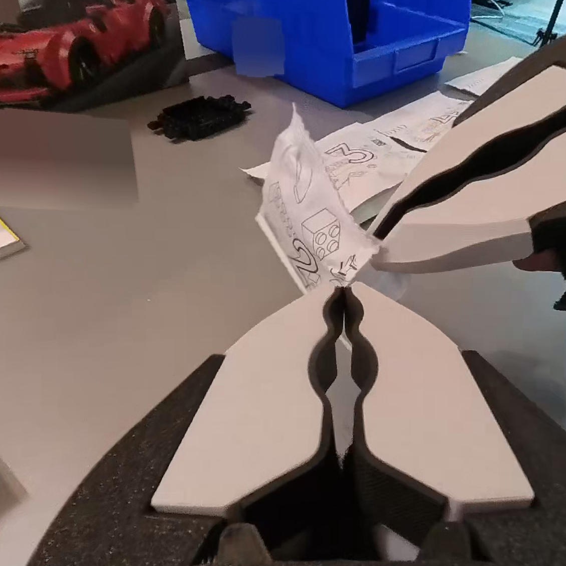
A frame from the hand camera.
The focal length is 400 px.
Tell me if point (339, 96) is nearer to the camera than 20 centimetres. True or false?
False.
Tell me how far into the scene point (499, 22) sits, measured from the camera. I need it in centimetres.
Close to 325.8 centimetres.
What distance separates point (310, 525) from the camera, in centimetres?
The depth is 15.4 centimetres.
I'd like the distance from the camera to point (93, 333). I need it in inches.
That's 9.2 inches.
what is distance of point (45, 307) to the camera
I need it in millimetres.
About 250 millimetres.
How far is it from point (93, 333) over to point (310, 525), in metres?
roughly 0.153 metres
